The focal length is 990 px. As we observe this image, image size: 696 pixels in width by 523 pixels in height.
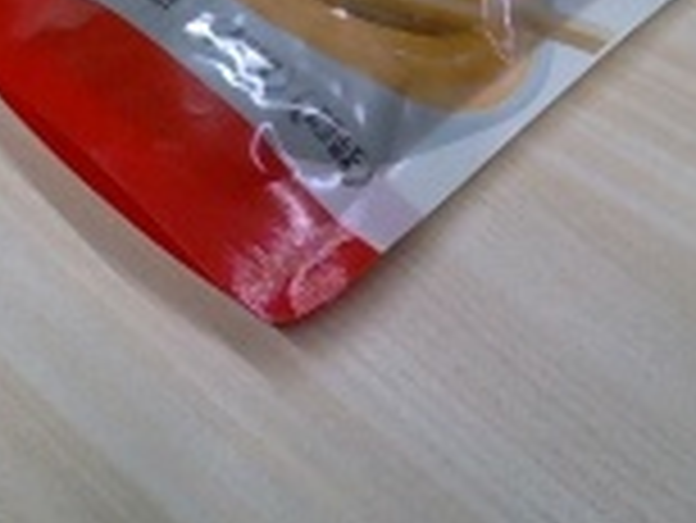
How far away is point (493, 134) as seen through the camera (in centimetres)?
16.1

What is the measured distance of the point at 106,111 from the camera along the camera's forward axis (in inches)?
6.02

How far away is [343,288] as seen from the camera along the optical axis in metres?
0.14

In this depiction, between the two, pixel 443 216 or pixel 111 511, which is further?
pixel 443 216

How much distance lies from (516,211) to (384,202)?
23mm

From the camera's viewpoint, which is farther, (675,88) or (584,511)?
(675,88)

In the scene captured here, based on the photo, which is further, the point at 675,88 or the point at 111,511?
the point at 675,88

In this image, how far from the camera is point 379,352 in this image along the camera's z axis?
147 mm

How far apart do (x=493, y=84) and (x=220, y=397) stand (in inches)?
2.69

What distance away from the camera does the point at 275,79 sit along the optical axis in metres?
0.15

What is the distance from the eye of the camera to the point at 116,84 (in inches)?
6.08

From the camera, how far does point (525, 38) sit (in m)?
0.17

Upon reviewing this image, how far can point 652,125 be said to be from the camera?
16.9 centimetres

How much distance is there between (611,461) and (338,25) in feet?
0.26

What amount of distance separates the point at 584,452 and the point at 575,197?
0.142 feet

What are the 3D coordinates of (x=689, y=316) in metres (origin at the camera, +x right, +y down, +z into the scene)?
(0.052, 0.008, 0.151)

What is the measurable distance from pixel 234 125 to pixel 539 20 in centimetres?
5.7

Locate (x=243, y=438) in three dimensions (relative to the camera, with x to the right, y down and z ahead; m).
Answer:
(-0.015, 0.025, 0.140)

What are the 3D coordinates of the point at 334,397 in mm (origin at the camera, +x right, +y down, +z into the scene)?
(-2, 20, 143)

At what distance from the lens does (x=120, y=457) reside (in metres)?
0.14
